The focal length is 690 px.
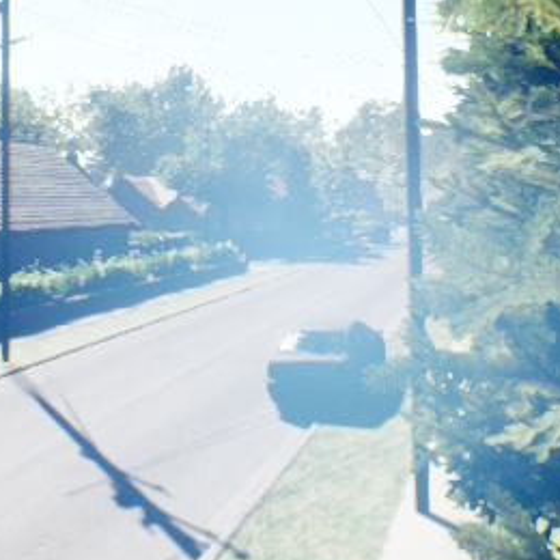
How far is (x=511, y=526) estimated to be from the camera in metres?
1.95

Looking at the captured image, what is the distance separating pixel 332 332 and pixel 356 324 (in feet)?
3.74

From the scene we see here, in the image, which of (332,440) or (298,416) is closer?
(332,440)

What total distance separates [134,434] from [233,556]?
5.34 m

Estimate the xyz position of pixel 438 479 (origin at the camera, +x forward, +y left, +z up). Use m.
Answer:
(11.44, -2.44, -2.98)

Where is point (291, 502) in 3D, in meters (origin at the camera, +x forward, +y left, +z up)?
(10.61, -0.15, -3.10)

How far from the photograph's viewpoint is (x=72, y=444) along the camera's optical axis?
13.3m

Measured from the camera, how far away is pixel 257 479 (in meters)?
11.8

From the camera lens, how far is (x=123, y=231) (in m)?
36.3

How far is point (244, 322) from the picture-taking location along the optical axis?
2624cm

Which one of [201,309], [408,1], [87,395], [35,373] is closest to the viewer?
[408,1]

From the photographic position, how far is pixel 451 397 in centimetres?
206

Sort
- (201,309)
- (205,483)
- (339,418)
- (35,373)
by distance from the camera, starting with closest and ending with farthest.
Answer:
(205,483), (339,418), (35,373), (201,309)

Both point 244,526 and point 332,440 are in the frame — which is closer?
point 244,526

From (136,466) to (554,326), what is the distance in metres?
7.80

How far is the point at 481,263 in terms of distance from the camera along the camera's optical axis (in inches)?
52.0

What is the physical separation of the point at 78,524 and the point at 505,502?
933 centimetres

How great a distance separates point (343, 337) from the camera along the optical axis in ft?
50.8

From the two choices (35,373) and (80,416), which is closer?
(80,416)

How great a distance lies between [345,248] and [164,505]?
53.8 m

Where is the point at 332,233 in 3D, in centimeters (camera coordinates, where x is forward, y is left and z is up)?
(7084, -532, 517)

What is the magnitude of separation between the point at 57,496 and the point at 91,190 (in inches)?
1081

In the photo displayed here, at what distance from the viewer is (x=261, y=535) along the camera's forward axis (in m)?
9.65
